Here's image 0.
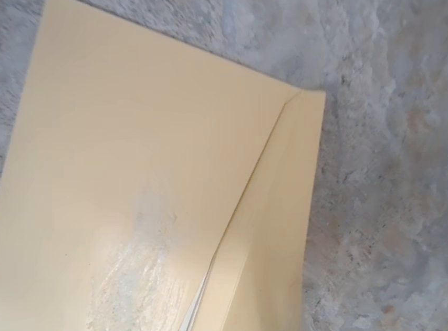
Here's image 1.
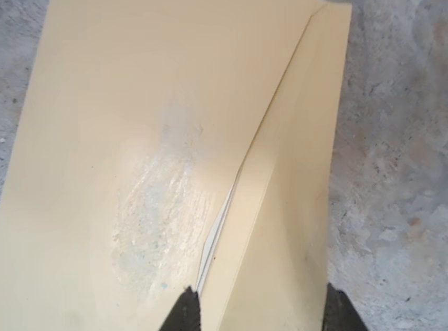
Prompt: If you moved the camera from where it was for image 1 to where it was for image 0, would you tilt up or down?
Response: up

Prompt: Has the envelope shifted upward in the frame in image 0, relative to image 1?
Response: no

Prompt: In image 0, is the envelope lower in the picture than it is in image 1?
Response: yes

